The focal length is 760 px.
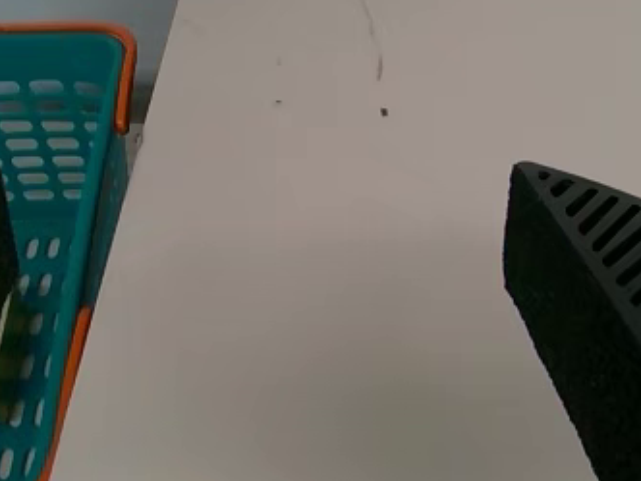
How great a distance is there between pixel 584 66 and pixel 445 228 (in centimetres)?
14.9

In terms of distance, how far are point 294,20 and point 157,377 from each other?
242mm

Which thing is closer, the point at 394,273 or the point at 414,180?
the point at 394,273

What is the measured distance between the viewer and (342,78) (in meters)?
0.42

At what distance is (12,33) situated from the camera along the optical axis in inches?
20.66

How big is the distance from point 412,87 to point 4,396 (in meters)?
0.36

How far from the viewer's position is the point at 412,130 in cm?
39.8

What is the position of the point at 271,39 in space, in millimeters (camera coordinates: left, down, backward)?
(29, -120, -441)

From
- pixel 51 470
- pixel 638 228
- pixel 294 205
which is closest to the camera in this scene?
pixel 638 228

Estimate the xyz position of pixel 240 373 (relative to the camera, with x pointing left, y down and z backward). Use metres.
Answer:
(0.033, 0.054, -0.314)

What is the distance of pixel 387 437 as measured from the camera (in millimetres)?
299

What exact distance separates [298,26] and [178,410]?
24.8cm

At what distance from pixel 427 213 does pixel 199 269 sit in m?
0.11

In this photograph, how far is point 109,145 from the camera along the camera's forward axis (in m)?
0.42

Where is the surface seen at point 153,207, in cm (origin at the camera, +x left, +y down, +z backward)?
(8.1, -1.6, -36.5)

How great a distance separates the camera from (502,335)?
326 millimetres

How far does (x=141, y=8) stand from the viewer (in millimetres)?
678

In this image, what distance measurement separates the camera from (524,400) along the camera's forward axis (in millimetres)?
308

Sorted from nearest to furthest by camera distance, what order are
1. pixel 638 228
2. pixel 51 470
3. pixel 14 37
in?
pixel 638 228 < pixel 51 470 < pixel 14 37

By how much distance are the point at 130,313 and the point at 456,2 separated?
28.1cm

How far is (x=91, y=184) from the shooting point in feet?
1.31

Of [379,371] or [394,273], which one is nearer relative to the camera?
[379,371]

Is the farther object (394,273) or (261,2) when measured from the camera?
(261,2)
